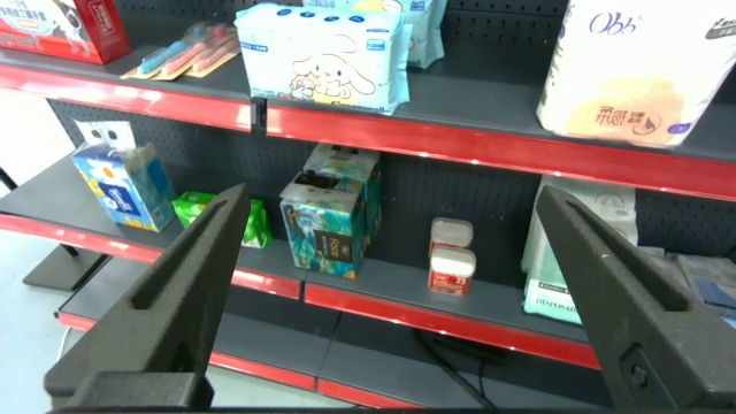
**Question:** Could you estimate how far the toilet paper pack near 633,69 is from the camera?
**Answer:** 14.9 in

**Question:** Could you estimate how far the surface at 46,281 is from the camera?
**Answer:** 51.5 in

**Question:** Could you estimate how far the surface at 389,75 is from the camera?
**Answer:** 17.5 in

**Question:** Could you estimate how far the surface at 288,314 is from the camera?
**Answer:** 42.7 in

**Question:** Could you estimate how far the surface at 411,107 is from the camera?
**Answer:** 19.0 in

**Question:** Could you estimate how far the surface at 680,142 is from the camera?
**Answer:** 16.3 in

